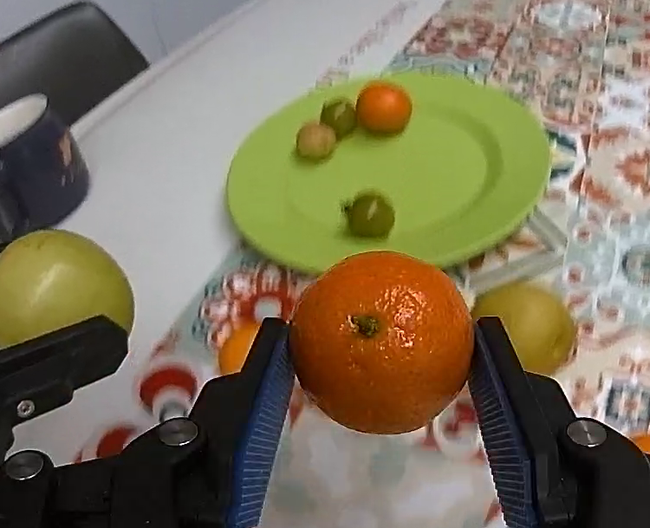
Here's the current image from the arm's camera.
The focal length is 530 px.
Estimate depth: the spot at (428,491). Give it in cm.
21.5
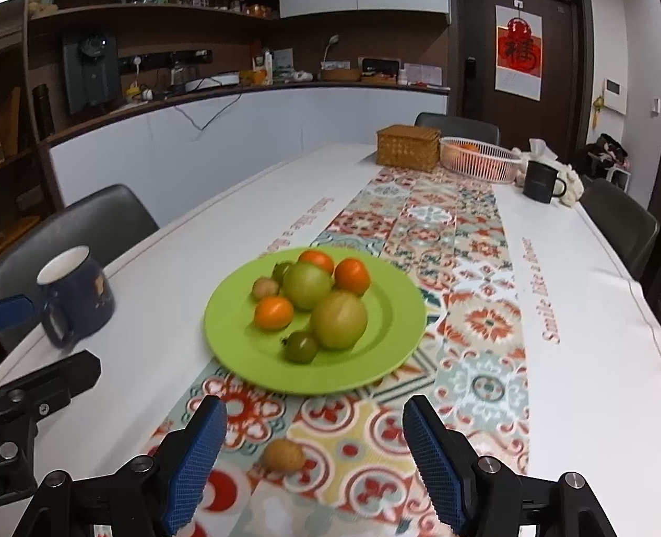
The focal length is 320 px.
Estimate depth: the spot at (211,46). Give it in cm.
151.9
